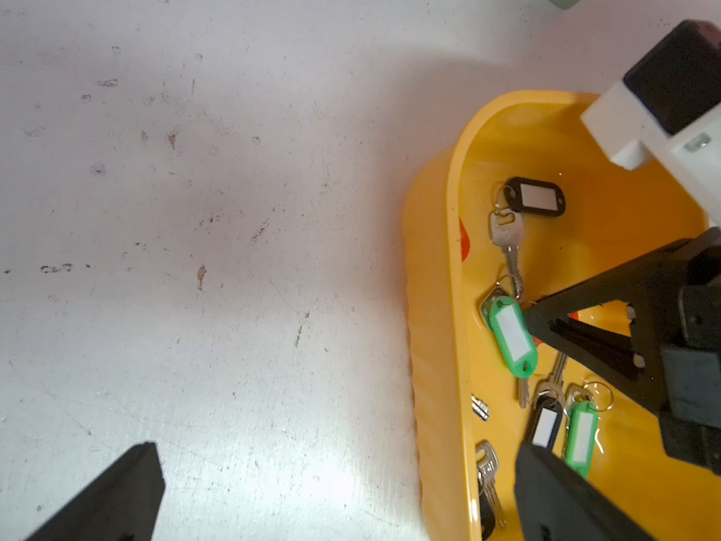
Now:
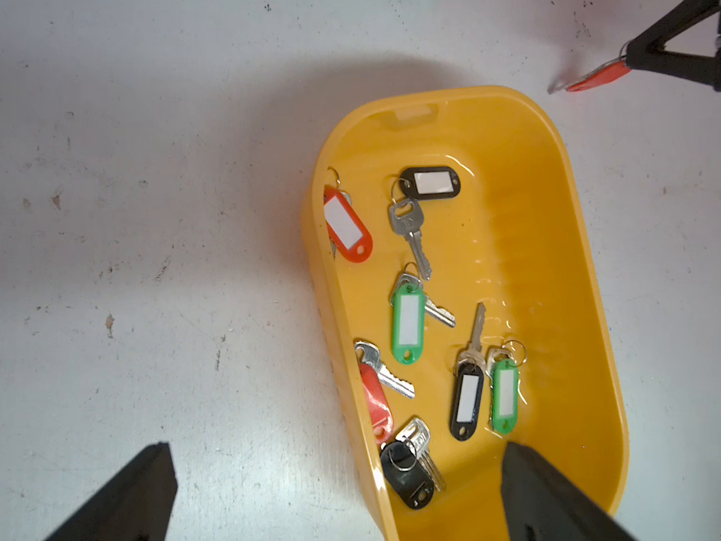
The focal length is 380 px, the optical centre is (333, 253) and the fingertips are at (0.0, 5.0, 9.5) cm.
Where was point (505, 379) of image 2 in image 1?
[583, 422]
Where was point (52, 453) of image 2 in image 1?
[125, 396]
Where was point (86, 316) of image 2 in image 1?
[180, 262]
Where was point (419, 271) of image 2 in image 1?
[513, 286]
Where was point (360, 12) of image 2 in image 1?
[487, 9]
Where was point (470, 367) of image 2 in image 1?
[550, 402]
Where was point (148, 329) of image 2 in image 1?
[237, 288]
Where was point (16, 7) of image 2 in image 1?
out of view
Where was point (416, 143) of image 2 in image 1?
[529, 153]
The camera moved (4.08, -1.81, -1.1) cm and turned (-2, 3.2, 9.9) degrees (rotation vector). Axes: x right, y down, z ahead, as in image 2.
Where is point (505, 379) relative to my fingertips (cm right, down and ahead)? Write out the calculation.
Same point in image 1: (583, 422)
Lens distortion: small
With the camera's turn undone = (583, 422) rotated by (2, -3.2, -9.9) degrees = (573, 360)
Disparity in x = 573 - 505 = 68 px
Pixels from centre = 573 - 333 = 240 px
Depth = (focal length × move right - pixels from centre × move ahead) / disparity = (380 × 4.08 - 240 × (-1.1)) / 68 = (1550.4 - (-264)) / 68 = 1814.4 / 68 = 26.7 cm
Right of the camera ≈ 12.0 cm
Down from the camera ≈ 8.3 cm
Offset = (right, down, depth) - fingertips = (12.0, 8.3, 26.7) - (0.0, 5.0, 9.5) = (12.0, 3.3, 17.2) cm
Would the fingertips close on that exact spot? no
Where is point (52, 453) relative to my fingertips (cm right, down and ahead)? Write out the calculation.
Same point in image 1: (125, 396)
Lens distortion: small
With the camera's turn undone = (125, 396) rotated by (2, -3.2, -9.9) degrees = (127, 421)
Disparity in x = 127 - 52 = 75 px
Pixels from centre = 127 - 333 = -206 px
Depth = (focal length × move right - pixels from centre × move ahead) / disparity = (380 × 4.08 - (-206) × (-1.1)) / 75 = (1550.4 - 226.6) / 75 = 1323.8 / 75 = 17.7 cm
Right of the camera ≈ -13.2 cm
Down from the camera ≈ 8.7 cm
Offset = (right, down, depth) - fingertips = (-13.2, 8.7, 17.7) - (0.0, 5.0, 9.5) = (-13.2, 3.7, 8.2) cm
Would the fingertips close on that exact spot? no
